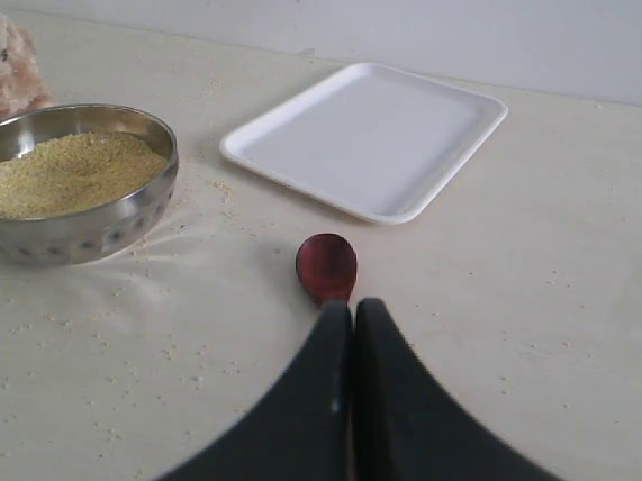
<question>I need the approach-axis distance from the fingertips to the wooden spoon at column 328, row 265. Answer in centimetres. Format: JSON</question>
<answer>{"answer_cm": 23.2}</answer>
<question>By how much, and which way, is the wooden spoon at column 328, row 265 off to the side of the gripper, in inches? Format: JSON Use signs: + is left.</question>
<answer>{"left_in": 0.6}</answer>
